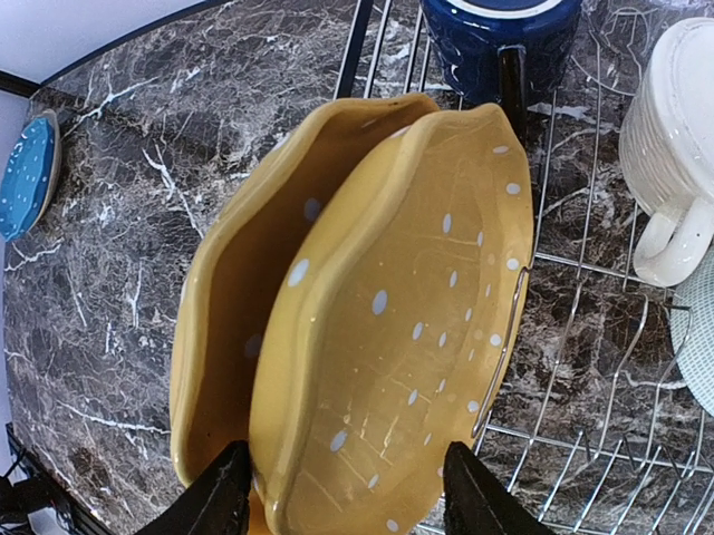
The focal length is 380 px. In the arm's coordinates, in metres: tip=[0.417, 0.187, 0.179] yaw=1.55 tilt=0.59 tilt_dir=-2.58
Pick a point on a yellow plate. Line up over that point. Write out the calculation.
Yellow plate: pixel (251, 244)
Spot straight below the gripper: (347, 461)
Offset right in the image ≈ -0.017 m
Offset up in the image ≈ 0.057 m
Image right, in the arm's axes = (cos(yaw), sin(yaw)) = (cos(1.55), sin(1.55)) = (0.021, 1.000)
Image up, in the arm's axes = (-sin(yaw), cos(yaw)) = (-1.000, 0.021)
Move = offset right · image right + offset up · image up = -0.017 · (0.021, 1.000) + 0.057 · (-1.000, 0.021) = (-0.057, -0.016) m
Goal = tip + move = (0.417, 0.187) + (-0.057, -0.016) = (0.360, 0.171) m
Distance to move = √((-0.057)² + (-0.016)²) = 0.059 m
Lined up to begin with (within 0.02 m)? 0.059 ≥ 0.02, so no
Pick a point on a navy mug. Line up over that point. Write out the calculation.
Navy mug: pixel (502, 49)
Spot straight below the gripper: (347, 461)
Offset right in the image ≈ 0.051 m
Offset up in the image ≈ 0.152 m
Image right, in the arm's axes = (cos(yaw), sin(yaw)) = (cos(1.55), sin(1.55)) = (0.021, 1.000)
Image up, in the arm's axes = (-sin(yaw), cos(yaw)) = (-1.000, 0.021)
Move = offset right · image right + offset up · image up = 0.051 · (0.021, 1.000) + 0.152 · (-1.000, 0.021) = (-0.151, 0.054) m
Goal = tip + move = (0.417, 0.187) + (-0.151, 0.054) = (0.266, 0.241) m
Distance to move = √((-0.151)² + 0.054²) = 0.160 m
Lined up to begin with (within 0.02 m)? 0.160 ≥ 0.02, so no
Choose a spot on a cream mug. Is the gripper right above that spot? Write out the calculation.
Cream mug: pixel (667, 192)
Spot straight below the gripper: (347, 461)
Offset right in the image ≈ 0.129 m
Offset up in the image ≈ 0.089 m
Image right, in the arm's axes = (cos(yaw), sin(yaw)) = (cos(1.55), sin(1.55)) = (0.021, 1.000)
Image up, in the arm's axes = (-sin(yaw), cos(yaw)) = (-1.000, 0.021)
Move = offset right · image right + offset up · image up = 0.129 · (0.021, 1.000) + 0.089 · (-1.000, 0.021) = (-0.086, 0.131) m
Goal = tip + move = (0.417, 0.187) + (-0.086, 0.131) = (0.331, 0.318) m
Distance to move = √((-0.086)² + 0.131²) = 0.157 m
Lined up (within 0.02 m)? 0.157 ≥ 0.02, so no
